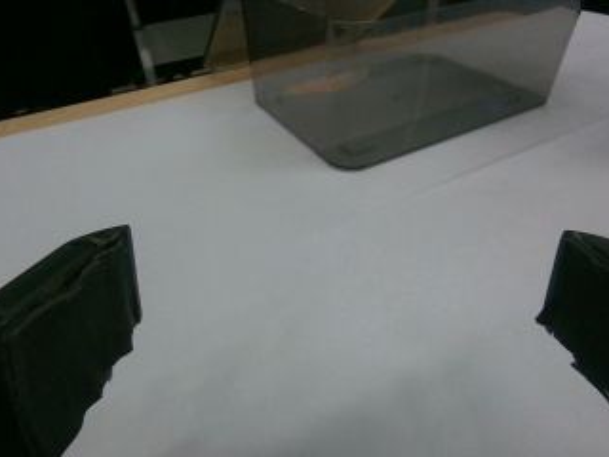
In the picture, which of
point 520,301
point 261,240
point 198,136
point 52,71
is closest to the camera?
point 520,301

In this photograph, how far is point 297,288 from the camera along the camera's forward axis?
21.4cm

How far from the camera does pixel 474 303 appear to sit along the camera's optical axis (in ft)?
0.662

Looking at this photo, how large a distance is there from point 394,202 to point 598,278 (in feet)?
0.636

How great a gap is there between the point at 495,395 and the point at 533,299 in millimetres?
60

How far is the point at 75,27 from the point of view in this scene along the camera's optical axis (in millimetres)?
1432

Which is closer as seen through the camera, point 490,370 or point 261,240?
point 490,370

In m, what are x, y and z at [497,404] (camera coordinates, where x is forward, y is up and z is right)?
(0.163, -0.070, 0.077)

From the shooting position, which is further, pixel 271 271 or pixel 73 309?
pixel 271 271

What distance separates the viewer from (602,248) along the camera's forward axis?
0.075 metres

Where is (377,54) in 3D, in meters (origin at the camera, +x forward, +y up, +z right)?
(0.248, 0.105, 0.044)

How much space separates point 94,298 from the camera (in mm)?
70

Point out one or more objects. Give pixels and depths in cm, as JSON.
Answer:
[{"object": "box", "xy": [413, 86], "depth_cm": 27.4}]

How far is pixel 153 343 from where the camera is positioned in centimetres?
19.2

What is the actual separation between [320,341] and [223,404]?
0.163 feet

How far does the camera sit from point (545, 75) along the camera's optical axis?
33.6cm

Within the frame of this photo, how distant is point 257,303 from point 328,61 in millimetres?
151

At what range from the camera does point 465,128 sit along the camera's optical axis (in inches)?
12.77
